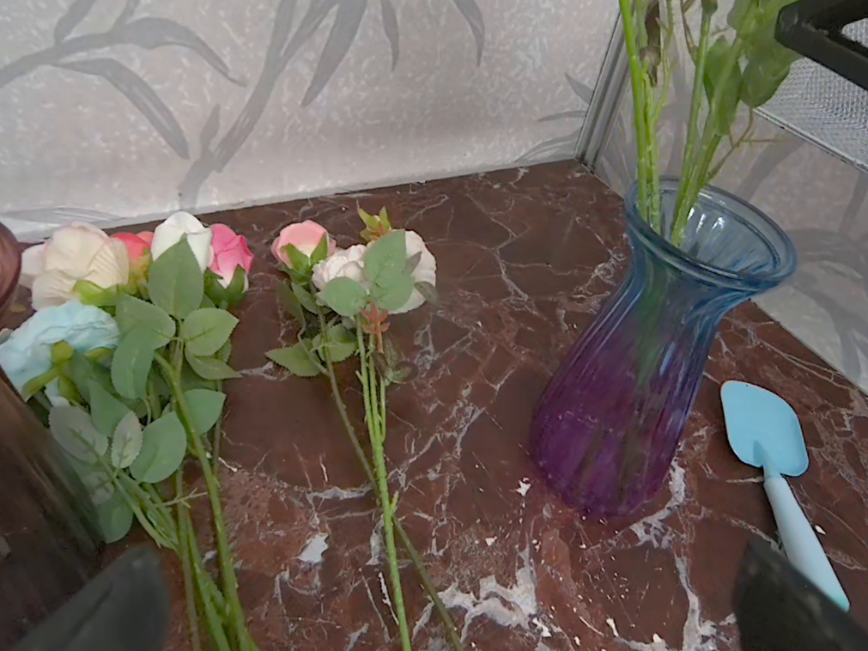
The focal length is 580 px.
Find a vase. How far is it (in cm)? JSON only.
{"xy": [615, 407], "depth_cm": 38.3}
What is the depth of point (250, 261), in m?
0.540
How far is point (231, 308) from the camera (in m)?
0.521
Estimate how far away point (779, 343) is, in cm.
63.9
